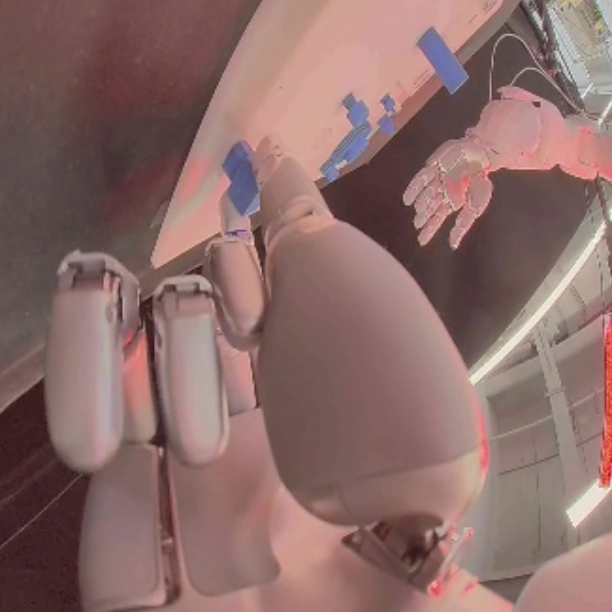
Quick sanity check: the point at x=499, y=121 more than 16 cm out from the camera? yes
Note to self: check how much farther the point at x=520, y=304 is from the camera than the point at x=304, y=48. Reply in plain English. 109.7 cm.
State how much farther from the camera the point at x=471, y=279 is than the point at x=388, y=17. Reply in plain English. About 109.7 cm.
In this picture, how far from the camera is the point at x=322, y=76? Reply in plain English. Depth: 9.2 cm.
